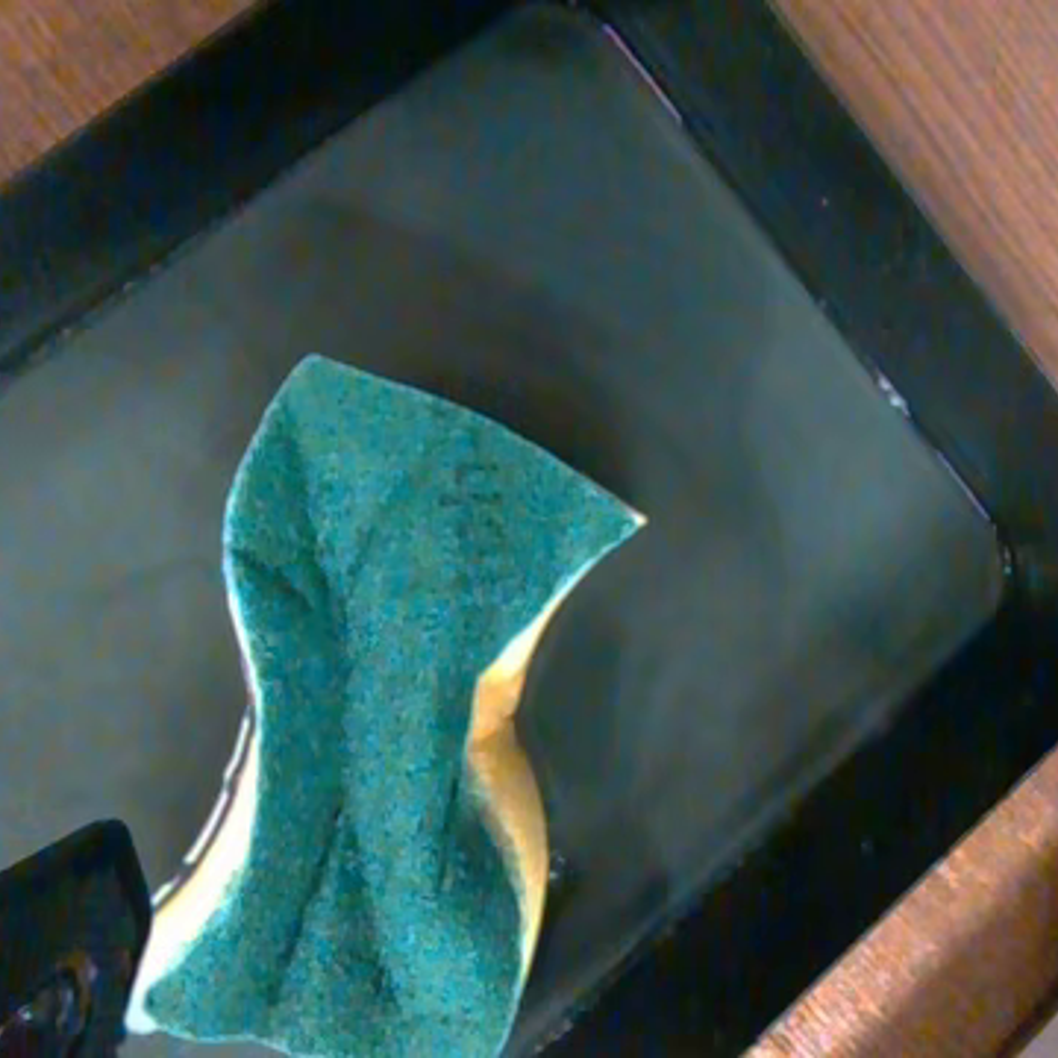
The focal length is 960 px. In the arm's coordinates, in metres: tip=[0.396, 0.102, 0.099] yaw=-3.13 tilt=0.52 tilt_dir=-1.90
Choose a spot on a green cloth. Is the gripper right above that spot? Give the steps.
Green cloth: at (415, 527)
Spot straight below the gripper: (522, 709)
Error right in the picture ≈ -0.022 m
Error up in the picture ≈ 0.036 m
Picture right, in the arm's axes = (cos(yaw), sin(yaw)) = (cos(-3.13), sin(-3.13)) = (-1.000, -0.012)
Picture up, in the arm's axes = (-sin(yaw), cos(yaw)) = (0.012, -1.000)
Move = error right * picture right + error up * picture up = -0.022 * (-1.000, -0.012) + 0.036 * (0.012, -1.000) = (0.022, -0.036) m
New position = tip + move = (0.396, 0.102) + (0.022, -0.036) = (0.418, 0.066) m
Length of the move = sqrt(0.022^2 + (-0.036)^2) = 0.042 m
Lined up (within 0.02 m)? 0.042 >= 0.02, so no
